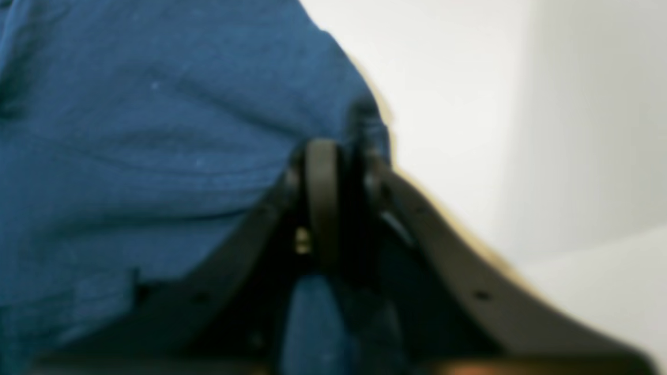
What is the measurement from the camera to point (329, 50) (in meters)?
0.124

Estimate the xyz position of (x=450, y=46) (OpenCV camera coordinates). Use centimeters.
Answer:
(4.4, -5.3, 11.8)

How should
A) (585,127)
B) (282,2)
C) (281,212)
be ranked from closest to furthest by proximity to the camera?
(281,212) < (585,127) < (282,2)

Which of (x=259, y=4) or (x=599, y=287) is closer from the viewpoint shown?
(x=599, y=287)

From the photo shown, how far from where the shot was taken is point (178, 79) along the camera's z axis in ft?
0.454

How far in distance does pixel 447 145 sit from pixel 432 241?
54mm

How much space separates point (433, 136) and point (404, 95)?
19 millimetres

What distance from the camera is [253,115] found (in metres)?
0.128

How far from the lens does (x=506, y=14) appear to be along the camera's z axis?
11.7 centimetres

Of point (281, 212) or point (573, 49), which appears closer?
point (281, 212)

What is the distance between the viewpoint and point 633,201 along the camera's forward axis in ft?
0.329

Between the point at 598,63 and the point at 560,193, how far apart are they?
0.164 feet

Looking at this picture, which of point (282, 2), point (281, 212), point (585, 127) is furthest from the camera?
point (282, 2)

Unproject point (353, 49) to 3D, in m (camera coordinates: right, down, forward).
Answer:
(0.008, -0.054, 0.124)

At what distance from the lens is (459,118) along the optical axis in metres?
0.114

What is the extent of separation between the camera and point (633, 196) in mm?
101

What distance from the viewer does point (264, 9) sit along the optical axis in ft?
0.439

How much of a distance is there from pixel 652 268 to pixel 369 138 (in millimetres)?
101

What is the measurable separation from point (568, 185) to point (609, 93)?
0.037 m

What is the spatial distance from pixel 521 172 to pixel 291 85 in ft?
0.298

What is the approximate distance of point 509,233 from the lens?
0.105 meters

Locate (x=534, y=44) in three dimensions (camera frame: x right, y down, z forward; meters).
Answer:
(0.074, -0.053, 0.113)

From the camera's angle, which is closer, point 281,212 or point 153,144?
point 281,212
